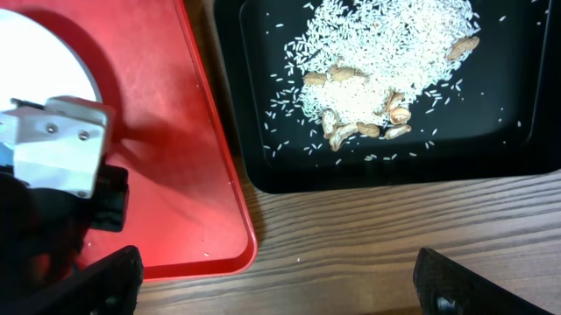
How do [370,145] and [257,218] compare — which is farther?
[257,218]

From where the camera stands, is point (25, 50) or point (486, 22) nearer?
point (486, 22)

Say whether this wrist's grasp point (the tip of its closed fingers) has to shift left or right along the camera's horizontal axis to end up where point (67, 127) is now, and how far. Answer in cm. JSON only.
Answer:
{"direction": "left", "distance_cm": 14.7}

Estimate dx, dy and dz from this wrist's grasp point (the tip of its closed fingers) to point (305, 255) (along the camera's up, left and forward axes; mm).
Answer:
(-83, -33, 242)

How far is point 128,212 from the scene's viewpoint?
359mm

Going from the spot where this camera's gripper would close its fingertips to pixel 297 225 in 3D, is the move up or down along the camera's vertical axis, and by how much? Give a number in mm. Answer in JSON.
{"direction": "down", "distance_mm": 43}

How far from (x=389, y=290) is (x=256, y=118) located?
9.99 inches

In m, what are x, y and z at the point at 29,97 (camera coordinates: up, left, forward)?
(0.068, 0.284, 0.322)

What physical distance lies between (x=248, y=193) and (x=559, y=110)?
28.7cm

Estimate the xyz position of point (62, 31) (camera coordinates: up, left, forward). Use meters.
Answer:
(0.130, 0.222, 0.291)

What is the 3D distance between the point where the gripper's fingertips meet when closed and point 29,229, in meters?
0.155

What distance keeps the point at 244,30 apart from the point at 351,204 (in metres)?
0.204

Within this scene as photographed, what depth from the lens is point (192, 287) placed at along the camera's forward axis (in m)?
0.387

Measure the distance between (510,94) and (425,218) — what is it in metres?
0.137

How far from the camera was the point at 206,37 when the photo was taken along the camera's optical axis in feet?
0.889

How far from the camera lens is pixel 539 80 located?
23.6 centimetres

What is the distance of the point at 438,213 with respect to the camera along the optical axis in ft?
0.954

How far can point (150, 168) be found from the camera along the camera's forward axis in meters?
0.331

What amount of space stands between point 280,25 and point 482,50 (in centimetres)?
17.2

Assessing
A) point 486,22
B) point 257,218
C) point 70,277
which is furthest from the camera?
point 257,218

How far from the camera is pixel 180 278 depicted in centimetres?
37.0

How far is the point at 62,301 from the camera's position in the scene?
0.061 m

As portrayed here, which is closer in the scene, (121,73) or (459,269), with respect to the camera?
(459,269)

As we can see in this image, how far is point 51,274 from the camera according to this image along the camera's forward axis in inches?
7.39

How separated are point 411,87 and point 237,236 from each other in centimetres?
24.8

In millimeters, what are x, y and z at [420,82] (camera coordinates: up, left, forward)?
(66, -126, 250)

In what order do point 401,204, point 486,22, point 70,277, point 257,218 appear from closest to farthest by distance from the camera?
point 70,277
point 486,22
point 401,204
point 257,218
